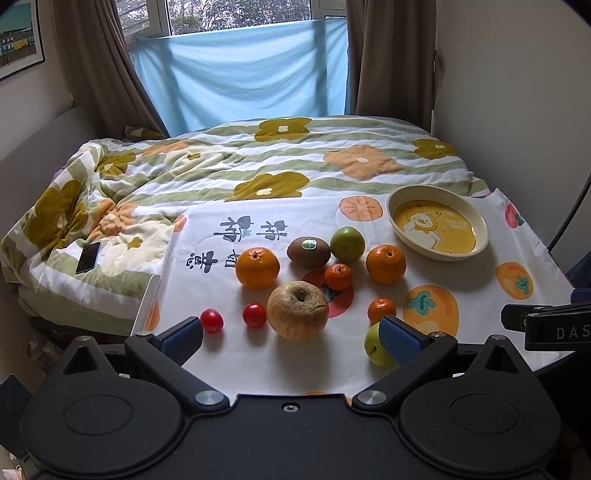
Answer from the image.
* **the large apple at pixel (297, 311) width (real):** 2.7 in.
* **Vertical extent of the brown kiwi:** 1.5 in.
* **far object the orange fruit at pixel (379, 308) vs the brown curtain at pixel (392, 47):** The brown curtain.
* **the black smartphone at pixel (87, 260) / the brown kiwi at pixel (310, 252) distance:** 30.1 in.
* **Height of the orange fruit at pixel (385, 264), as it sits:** 1.7 in.
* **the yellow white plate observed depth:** 18.1 in.
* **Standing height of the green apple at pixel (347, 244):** 1.9 in.
